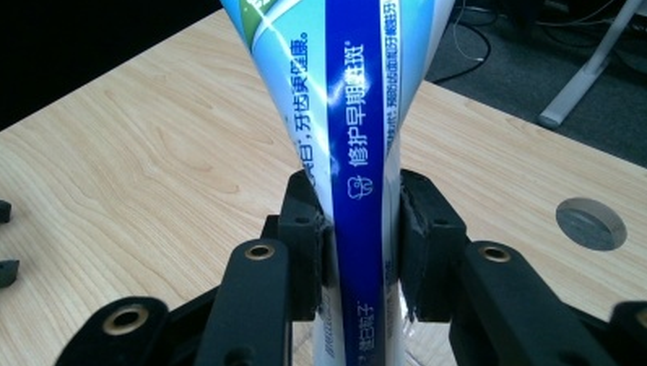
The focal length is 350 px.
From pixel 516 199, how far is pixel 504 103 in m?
1.15

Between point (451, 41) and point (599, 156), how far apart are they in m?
1.40

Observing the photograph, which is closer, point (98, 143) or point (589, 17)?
point (98, 143)

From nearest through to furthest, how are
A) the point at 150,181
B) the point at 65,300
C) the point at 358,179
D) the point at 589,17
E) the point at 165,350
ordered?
the point at 165,350 → the point at 358,179 → the point at 65,300 → the point at 150,181 → the point at 589,17

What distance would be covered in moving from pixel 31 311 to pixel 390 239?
31.9 cm

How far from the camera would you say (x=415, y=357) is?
23.0 cm

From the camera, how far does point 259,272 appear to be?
0.215 feet

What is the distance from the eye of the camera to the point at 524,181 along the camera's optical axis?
1.005ft

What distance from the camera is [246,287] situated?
0.06 metres

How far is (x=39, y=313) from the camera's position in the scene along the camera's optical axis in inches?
10.73

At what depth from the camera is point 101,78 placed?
46.0cm

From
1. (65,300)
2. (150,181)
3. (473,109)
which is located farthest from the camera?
(473,109)

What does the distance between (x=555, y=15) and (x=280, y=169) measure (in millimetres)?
1793

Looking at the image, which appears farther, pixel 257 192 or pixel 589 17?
pixel 589 17

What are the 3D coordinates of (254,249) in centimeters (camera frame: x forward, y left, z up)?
(7.3, 1.4, -1.4)

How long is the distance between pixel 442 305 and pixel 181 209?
0.29 metres

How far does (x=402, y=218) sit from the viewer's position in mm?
88

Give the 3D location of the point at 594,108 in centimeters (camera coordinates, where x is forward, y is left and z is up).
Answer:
(122.3, -95.3, 26.3)

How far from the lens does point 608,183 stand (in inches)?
11.71

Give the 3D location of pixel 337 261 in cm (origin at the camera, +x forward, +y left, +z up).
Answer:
(8.4, -0.3, -1.9)

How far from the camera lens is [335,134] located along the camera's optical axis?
0.256 ft

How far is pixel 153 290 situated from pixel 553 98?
4.740 ft

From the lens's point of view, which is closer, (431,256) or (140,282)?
(431,256)
